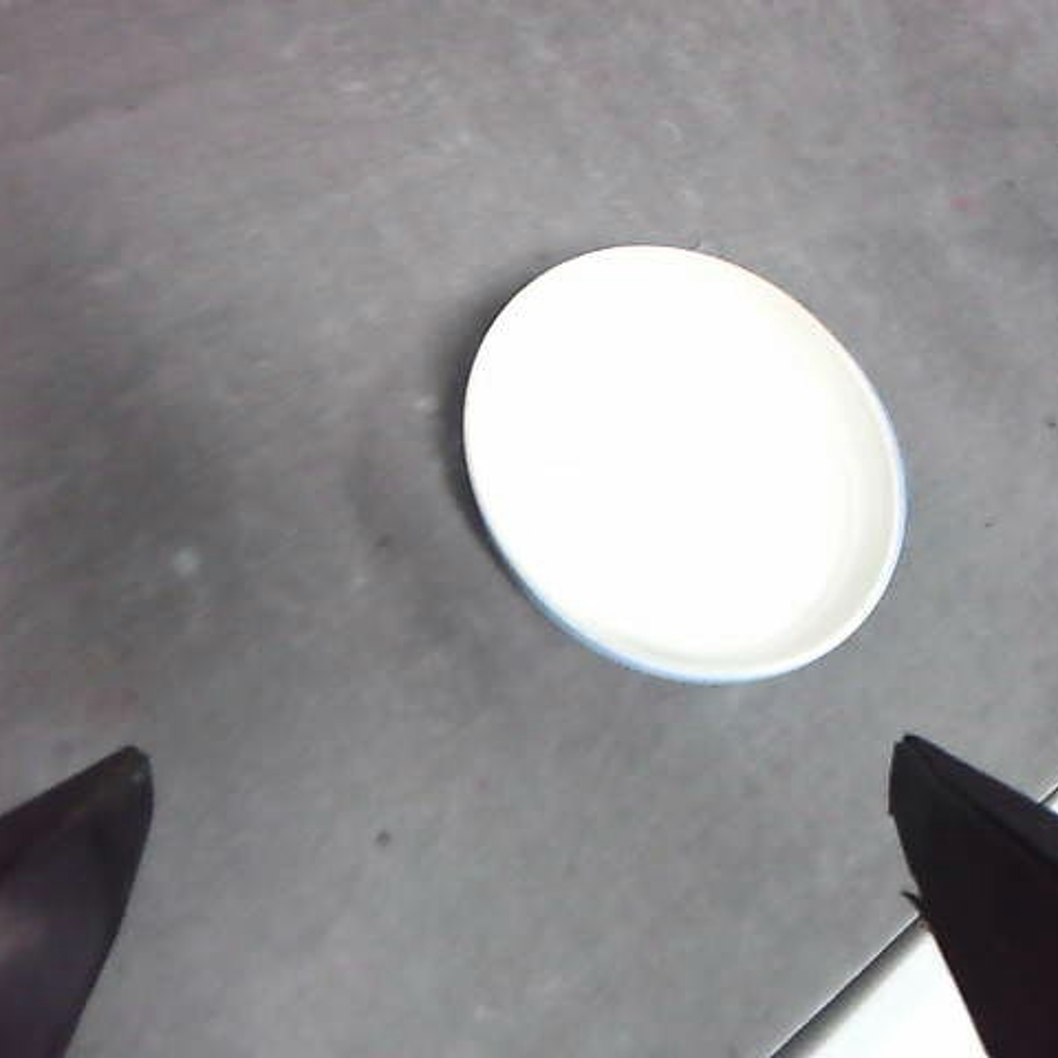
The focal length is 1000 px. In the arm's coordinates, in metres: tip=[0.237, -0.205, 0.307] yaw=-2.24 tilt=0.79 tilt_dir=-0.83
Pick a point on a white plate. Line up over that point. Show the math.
White plate: at (682, 457)
Going straight down, the gripper lands at: (409, 914)
Gap right in the picture ≈ 0.115 m
Gap up in the picture ≈ 0.194 m
Picture right, in the arm's axes = (cos(yaw), sin(yaw)) = (cos(-2.24), sin(-2.24)) = (-0.620, -0.784)
Picture up, in the arm's axes = (-sin(yaw), cos(yaw)) = (0.784, -0.620)
Move = gap right × picture right + gap up × picture up = 0.115 × (-0.620, -0.784) + 0.194 × (0.784, -0.620) = (0.081, -0.210) m
Target = tip + move = (0.237, -0.205) + (0.081, -0.210) = (0.318, -0.415) m
Distance to move = √(0.081² + (-0.210)²) = 0.225 m
Lined up already (within 0.02 m)? 0.225 ≥ 0.02, so no
